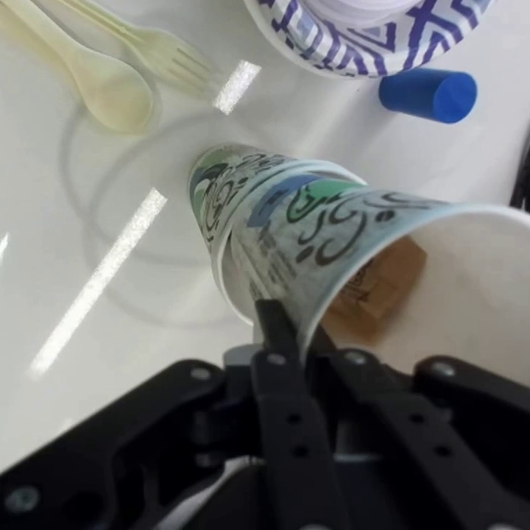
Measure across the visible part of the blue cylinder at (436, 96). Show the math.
Physical span ≈ 6.3 cm
Endpoints: (378, 90), (475, 100)
Span in pixels = √((475 - 378)² + (100 - 90)²) = 98 px
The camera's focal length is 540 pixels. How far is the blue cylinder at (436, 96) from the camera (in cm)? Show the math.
Distance = focal length × physical span / span in pixels = 540 × 6.3 / 98 = 34.7 cm
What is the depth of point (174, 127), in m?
0.344
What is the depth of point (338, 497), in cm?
7.7
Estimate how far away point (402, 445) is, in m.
0.091
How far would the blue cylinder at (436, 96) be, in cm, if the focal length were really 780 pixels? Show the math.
Distance = focal length × physical span / span in pixels = 780 × 6.3 / 98 = 50.1 cm
